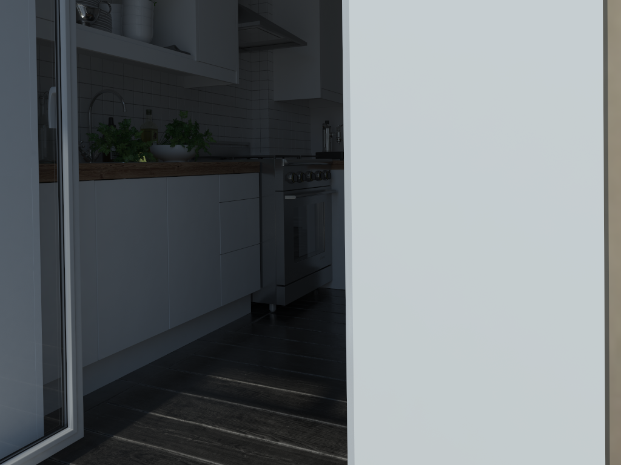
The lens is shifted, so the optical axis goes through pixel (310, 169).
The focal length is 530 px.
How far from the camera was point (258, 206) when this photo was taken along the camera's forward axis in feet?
10.0

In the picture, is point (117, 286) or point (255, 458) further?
point (117, 286)

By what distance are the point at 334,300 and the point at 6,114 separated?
10.1m

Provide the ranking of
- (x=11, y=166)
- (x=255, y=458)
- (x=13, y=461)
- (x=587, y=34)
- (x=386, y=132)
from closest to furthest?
(x=587, y=34) → (x=386, y=132) → (x=13, y=461) → (x=255, y=458) → (x=11, y=166)

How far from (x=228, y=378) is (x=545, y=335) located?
6.48 feet

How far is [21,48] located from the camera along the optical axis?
430 inches

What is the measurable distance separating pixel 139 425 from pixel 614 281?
1.84 meters

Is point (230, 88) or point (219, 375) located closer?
point (219, 375)

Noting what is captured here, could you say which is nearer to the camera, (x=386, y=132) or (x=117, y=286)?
(x=386, y=132)

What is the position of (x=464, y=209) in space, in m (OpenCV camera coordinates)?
(0.12, 0.03, 0.41)

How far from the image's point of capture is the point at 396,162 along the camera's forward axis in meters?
0.43

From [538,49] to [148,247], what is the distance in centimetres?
207

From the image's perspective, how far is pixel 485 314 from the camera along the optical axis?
1.33 ft

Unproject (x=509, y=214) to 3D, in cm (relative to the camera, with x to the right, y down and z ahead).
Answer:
(15, 3, 40)

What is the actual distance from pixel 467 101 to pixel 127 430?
5.82ft

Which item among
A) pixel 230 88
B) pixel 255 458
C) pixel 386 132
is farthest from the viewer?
pixel 230 88

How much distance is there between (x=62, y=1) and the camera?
1.55 metres

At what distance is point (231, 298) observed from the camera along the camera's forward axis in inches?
110

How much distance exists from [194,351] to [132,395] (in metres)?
0.48

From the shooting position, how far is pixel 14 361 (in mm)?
9931

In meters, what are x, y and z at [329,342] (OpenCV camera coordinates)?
(0.09, 0.84, 2.57)

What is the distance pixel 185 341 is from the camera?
8.41 feet

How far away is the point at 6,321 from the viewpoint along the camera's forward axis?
401 inches
